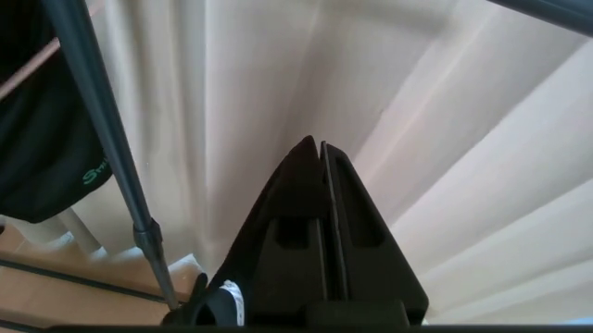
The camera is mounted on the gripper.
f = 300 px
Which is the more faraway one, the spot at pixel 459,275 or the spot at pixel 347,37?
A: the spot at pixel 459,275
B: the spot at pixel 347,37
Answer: A
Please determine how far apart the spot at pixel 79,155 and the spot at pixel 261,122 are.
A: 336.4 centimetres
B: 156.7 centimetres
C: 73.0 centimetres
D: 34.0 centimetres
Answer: D
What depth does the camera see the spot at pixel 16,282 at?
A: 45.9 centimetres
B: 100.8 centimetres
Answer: B
